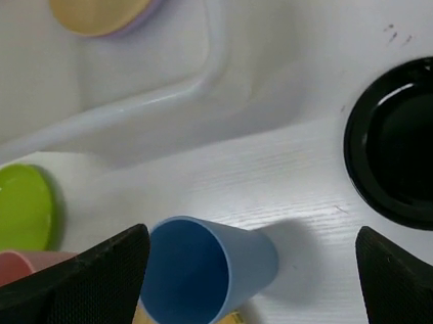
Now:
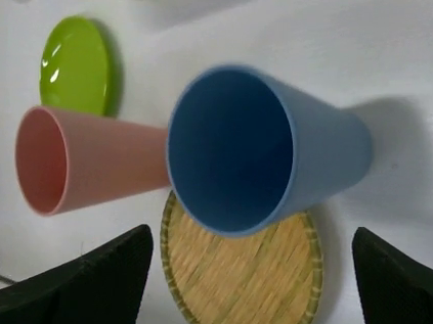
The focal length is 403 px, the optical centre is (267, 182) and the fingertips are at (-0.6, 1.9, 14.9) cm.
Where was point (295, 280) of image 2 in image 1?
out of view
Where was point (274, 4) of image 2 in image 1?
[194, 157]
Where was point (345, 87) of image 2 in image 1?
[253, 214]
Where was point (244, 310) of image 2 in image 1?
out of view
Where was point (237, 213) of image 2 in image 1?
[190, 316]
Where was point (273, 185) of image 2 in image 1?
[214, 292]
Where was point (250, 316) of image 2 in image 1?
out of view
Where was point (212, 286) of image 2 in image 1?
out of view
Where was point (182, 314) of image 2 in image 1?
out of view
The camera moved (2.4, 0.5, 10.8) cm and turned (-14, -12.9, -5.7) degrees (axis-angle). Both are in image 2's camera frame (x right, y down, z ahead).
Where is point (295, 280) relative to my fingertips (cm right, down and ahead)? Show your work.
Match in image 1: out of view, so can't triangulate
Estimated depth ≈ 31.7 cm
Right of the camera = (x - centre x) · depth / focal length = (295 - 267) · 31.7 / 403 = 2.2 cm
Down from the camera = (y - centre y) · depth / focal length = (280 - 182) · 31.7 / 403 = 7.7 cm
Offset = (right, down, depth) - fingertips = (2.2, 7.7, 31.7) - (-0.6, 1.9, 14.9) = (2.8, 5.8, 16.8) cm
Is that point where the fingertips would close? no
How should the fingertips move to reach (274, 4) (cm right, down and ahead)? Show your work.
Match in image 1: (194, 157)
Lens distortion: small
Corrected for the turn = (194, 157) rotated by (14, 12.9, 5.7) degrees = (293, 53)
Parallax in y = 53 - 4 = 49 px
Pixels from centre = 53 - 182 = -129 px
Depth = (focal length · move down - pixels from centre · move ahead) / parallax = (403 · 0.5 - (-129) · 10.8) / 49 = (201.5 - (-1393.2)) / 49 = 1594.7 / 49 = 32.5 cm
Right of the camera ≈ 0.6 cm
Down from the camera ≈ -14.5 cm
Offset = (right, down, depth) - fingertips = (0.6, -14.5, 32.5) - (-0.6, 1.9, 14.9) = (1.2, -16.4, 17.6) cm
Is that point where the fingertips would close? no
